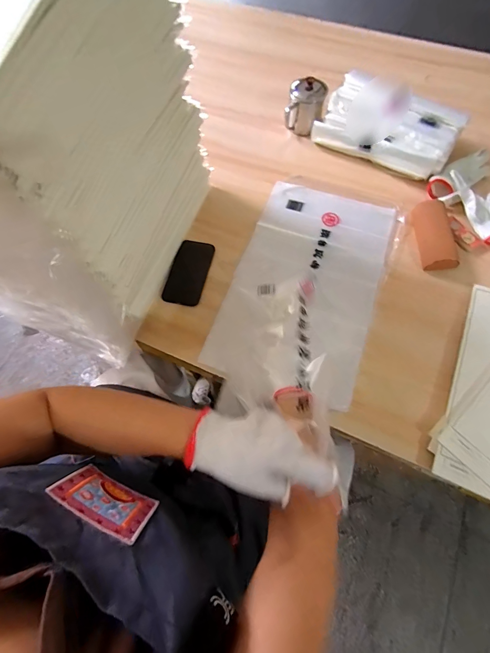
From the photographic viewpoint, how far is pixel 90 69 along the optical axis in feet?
1.125

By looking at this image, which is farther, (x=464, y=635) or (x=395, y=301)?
(x=464, y=635)

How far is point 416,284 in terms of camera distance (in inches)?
26.10

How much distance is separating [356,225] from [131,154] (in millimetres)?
481

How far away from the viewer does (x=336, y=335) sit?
23.25 inches

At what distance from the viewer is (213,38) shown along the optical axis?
1023mm

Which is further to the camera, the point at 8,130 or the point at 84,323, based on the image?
the point at 84,323

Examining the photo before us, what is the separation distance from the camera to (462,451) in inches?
19.90

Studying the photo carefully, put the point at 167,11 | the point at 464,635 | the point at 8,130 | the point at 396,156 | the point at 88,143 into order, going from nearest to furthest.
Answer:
the point at 8,130
the point at 88,143
the point at 167,11
the point at 396,156
the point at 464,635

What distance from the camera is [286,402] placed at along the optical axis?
1.418 ft

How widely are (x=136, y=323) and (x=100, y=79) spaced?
0.375 m

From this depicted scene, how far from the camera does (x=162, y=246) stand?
2.083 ft

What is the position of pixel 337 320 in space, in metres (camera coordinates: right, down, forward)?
(0.174, -0.011, 0.611)

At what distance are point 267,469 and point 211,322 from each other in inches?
14.83

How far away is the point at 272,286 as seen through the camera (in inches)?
25.27

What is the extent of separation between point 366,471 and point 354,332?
34.51 inches

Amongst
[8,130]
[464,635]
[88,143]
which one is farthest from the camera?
[464,635]

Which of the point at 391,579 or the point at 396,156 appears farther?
the point at 391,579

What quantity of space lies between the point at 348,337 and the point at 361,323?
46mm

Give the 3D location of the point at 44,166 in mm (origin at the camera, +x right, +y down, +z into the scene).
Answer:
(-187, -149, 304)

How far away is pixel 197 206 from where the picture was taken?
28.85 inches

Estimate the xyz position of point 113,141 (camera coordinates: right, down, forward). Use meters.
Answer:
(-0.167, -0.235, 0.415)

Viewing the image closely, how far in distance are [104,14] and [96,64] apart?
0.169ft
